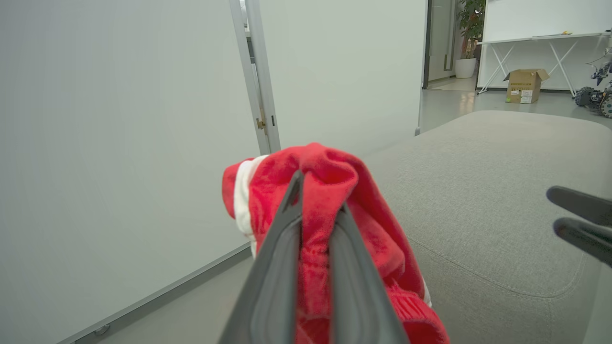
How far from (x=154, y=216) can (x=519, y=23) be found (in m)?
4.17

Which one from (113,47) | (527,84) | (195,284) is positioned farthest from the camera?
(527,84)

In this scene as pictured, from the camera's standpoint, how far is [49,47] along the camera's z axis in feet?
1.41

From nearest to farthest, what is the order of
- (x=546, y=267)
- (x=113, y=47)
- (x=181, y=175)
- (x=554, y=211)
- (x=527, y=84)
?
(x=546, y=267), (x=554, y=211), (x=113, y=47), (x=181, y=175), (x=527, y=84)

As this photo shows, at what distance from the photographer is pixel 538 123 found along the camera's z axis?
852 mm

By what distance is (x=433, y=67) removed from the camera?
419.4cm

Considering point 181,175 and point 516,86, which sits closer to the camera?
point 181,175

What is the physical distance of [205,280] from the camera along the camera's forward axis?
31.16 inches

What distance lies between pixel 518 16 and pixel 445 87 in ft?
4.70

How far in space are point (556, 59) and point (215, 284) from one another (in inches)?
162.17

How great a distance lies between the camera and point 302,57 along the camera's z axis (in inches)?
31.37

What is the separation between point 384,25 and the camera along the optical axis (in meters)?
1.00

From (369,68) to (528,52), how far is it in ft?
10.67

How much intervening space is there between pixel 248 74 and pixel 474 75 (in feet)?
16.86

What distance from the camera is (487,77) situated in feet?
10.65

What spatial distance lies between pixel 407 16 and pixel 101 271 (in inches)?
58.43

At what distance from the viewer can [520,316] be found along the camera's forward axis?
30.4cm

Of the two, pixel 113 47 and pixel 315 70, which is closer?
pixel 113 47

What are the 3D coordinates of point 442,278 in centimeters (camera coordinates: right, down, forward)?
(22.1, 18.5, 37.5)

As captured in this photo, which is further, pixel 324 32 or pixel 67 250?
pixel 324 32

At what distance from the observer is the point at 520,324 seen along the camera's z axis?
30.3 centimetres

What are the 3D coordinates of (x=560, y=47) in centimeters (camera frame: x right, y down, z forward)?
(297.6, -138.4, 255.4)

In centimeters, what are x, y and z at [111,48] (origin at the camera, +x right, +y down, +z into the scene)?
(-42.6, -25.5, 49.3)
